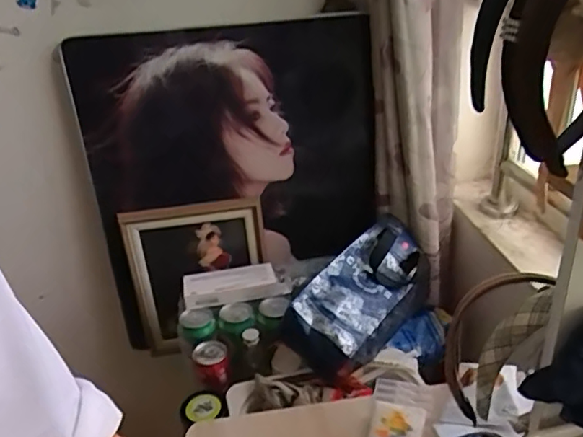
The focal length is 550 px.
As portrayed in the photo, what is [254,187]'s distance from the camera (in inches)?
39.56

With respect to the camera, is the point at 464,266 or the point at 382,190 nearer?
the point at 382,190

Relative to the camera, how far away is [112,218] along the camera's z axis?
102.0 cm

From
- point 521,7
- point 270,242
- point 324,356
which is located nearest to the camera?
point 521,7

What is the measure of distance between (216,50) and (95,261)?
1.470 feet

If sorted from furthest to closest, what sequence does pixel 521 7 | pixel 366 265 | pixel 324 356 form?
pixel 366 265, pixel 324 356, pixel 521 7

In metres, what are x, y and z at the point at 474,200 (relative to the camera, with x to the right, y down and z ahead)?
(0.375, -0.038, 1.136)

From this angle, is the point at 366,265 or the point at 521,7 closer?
the point at 521,7

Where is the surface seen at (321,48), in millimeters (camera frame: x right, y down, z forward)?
(67, -378, 1233)

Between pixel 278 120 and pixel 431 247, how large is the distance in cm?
36.5

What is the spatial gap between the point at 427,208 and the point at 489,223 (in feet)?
0.451

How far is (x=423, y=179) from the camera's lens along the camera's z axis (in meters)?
0.952

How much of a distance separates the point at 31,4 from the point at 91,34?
0.105m

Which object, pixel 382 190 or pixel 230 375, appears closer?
pixel 230 375

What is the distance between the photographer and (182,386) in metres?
1.041

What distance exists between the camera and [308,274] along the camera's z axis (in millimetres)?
1077

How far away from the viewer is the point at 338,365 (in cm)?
84.0

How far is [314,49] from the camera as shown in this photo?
4.105 ft

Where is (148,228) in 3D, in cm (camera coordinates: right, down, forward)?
(-26.3, 1.8, 102.3)

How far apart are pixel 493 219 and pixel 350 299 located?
34.5cm

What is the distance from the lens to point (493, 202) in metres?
1.097

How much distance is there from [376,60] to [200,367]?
0.573 meters

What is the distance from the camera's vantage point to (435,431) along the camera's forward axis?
22.80 inches
